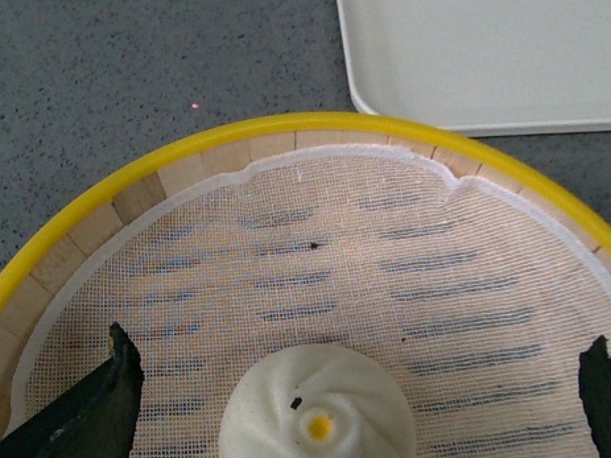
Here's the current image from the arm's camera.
What movement along the gripper's own three axes takes its tips to the white bun? left: 7 millimeters, then down: 41 millimeters, then forward: 16 millimeters
